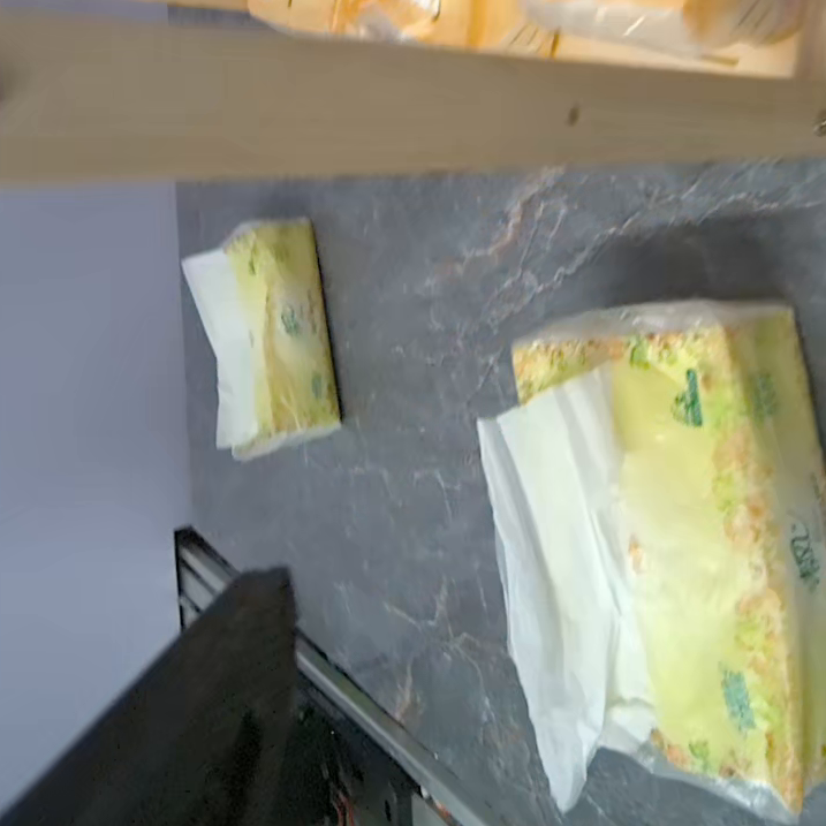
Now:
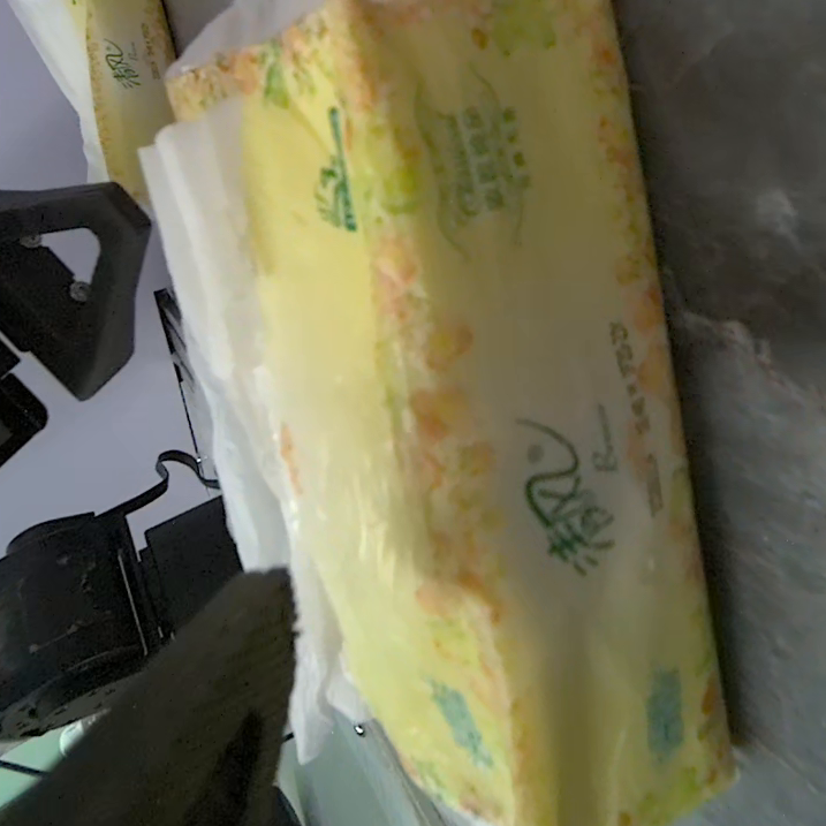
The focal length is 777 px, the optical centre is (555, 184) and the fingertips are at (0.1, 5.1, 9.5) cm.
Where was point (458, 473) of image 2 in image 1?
[765, 534]
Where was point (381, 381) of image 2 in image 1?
[717, 497]
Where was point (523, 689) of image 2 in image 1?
[791, 654]
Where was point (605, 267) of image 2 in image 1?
[807, 446]
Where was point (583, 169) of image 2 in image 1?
[795, 400]
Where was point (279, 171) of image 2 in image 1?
[642, 399]
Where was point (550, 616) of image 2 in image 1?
[800, 612]
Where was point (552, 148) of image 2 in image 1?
[784, 389]
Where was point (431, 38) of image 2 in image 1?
[744, 341]
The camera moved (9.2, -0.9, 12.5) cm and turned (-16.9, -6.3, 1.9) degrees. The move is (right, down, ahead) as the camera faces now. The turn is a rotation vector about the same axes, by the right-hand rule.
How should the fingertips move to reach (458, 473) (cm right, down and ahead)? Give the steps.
In image 1: (765, 534)
Lens distortion: small
With the camera's turn undone = (765, 534) rotated by (16.9, 6.3, -1.9) degrees = (846, 283)
Disparity in x = 846 - 458 = 388 px
Pixels from centre = 846 - 555 = 291 px
Depth = (focal length · move right - pixels from centre · move ahead) / disparity = (777 · 9.2 - 291 · 12.5) / 388 = (7148.4 - 3637.5) / 388 = 3510.9 / 388 = 9.0 cm
Right of the camera ≈ -1.1 cm
Down from the camera ≈ 3.2 cm
From the fingertips = (right, down, depth) - fingertips = (-1.1, 3.2, 9.0) - (0.1, 5.1, 9.5) = (-1.2, -1.9, -0.5) cm
Between the fingers? no
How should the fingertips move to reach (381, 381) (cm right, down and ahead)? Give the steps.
In image 1: (717, 497)
Lens distortion: small
With the camera's turn undone = (717, 497) rotated by (16.9, 6.3, -1.9) degrees = (801, 251)
Disparity in x = 801 - 381 = 420 px
Pixels from centre = 801 - 555 = 246 px
Depth = (focal length · move right - pixels from centre · move ahead) / disparity = (777 · 9.2 - 246 · 12.5) / 420 = (7148.4 - 3075) / 420 = 4073.4 / 420 = 9.7 cm
Right of the camera ≈ -2.2 cm
Down from the camera ≈ 2.3 cm
From the fingertips = (right, down, depth) - fingertips = (-2.2, 2.3, 9.7) - (0.1, 5.1, 9.5) = (-2.3, -2.8, 0.2) cm
Between the fingers? no
